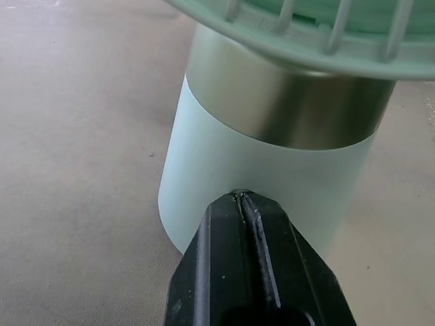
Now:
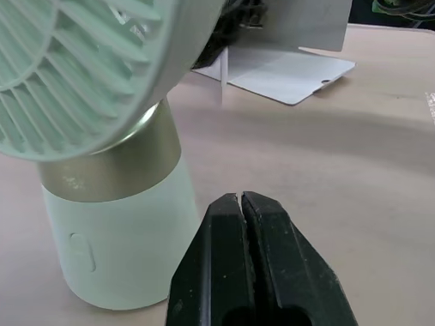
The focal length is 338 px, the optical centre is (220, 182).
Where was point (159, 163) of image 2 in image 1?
moved
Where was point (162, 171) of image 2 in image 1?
moved
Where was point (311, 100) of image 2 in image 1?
hidden
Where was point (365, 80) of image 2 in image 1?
hidden
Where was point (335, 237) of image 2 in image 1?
hidden
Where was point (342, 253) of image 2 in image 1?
hidden
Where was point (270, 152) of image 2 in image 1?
hidden
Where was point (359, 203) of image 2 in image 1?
hidden
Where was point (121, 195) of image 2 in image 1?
moved
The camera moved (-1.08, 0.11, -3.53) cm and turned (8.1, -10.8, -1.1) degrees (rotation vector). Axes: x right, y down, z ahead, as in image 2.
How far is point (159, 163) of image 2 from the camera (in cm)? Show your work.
Match in image 1: it moved, so can't triangulate
Depth ≈ 13.9 cm
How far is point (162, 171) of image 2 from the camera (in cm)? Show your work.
Match in image 1: it moved, so can't triangulate
Depth ≈ 14.1 cm
